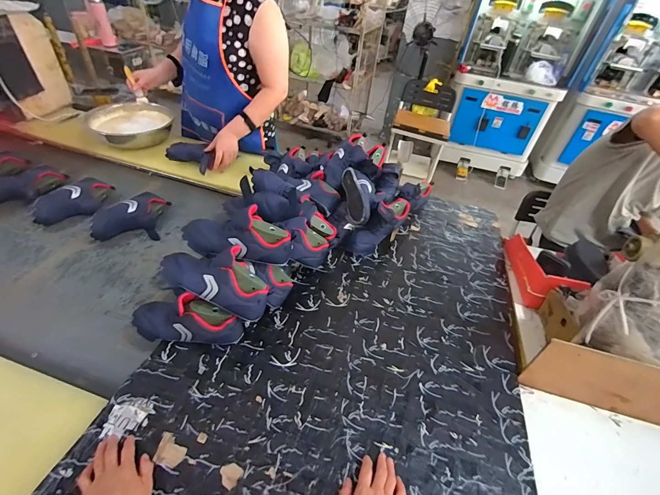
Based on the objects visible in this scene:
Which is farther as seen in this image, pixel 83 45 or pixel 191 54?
pixel 83 45

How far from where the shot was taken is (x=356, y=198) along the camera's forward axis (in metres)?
0.991

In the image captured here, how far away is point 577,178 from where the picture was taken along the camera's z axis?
1.340m

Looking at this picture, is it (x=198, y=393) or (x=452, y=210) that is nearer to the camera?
(x=198, y=393)

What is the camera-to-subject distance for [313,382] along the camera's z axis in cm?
70.2

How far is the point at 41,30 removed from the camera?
143.2 cm

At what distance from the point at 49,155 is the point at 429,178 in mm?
2369

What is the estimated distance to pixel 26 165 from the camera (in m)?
1.245

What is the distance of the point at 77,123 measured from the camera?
4.711ft

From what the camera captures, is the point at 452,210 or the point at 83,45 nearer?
the point at 452,210

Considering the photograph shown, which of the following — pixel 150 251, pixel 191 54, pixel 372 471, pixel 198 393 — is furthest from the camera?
pixel 191 54

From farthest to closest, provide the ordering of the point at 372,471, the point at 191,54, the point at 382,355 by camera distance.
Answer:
the point at 191,54, the point at 382,355, the point at 372,471

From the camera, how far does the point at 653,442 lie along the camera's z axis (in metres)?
0.707

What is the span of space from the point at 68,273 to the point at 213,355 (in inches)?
21.90

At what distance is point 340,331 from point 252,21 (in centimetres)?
107.3

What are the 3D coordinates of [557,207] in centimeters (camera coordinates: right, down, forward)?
(96.6, -17.2, 141.3)

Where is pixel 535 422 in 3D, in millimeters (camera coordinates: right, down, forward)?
(438, 373, 706)

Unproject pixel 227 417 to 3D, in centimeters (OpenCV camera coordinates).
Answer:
(-19.6, 32.4, 63.5)

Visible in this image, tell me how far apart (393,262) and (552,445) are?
554mm

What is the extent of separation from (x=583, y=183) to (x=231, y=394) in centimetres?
146.6

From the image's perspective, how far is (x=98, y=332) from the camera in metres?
0.810

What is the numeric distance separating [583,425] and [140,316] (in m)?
1.007

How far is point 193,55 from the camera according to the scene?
3.965 ft
